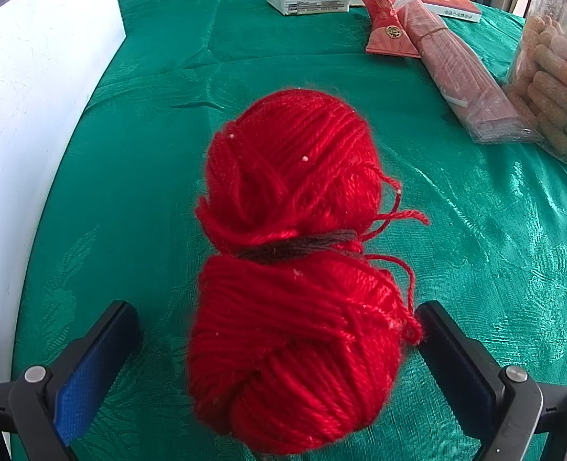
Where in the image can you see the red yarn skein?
(296, 264)

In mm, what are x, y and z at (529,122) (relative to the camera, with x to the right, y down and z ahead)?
(182, -74, 176)

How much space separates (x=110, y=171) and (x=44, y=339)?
0.093m

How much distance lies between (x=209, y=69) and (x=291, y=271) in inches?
7.58

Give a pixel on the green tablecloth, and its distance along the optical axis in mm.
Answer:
(531, 249), 133 mm

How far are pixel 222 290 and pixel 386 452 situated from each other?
0.270 feet

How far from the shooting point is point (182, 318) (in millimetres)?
115

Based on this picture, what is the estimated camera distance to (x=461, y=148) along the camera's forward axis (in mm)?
170

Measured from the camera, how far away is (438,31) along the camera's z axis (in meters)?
0.206

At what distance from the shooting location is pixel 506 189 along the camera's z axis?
154 mm

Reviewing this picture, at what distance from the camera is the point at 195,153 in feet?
0.526

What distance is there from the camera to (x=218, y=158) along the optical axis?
0.091 meters

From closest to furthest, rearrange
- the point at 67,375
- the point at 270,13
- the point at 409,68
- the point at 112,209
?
the point at 67,375, the point at 112,209, the point at 409,68, the point at 270,13

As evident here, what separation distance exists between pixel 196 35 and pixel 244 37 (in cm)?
4.6

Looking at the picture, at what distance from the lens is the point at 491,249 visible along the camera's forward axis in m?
0.134

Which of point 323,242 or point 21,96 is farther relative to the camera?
point 21,96

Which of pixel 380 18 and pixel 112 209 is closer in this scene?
pixel 112 209

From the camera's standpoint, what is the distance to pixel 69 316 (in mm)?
110

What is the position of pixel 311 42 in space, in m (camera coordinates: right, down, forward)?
(0.024, -0.154, 0.233)
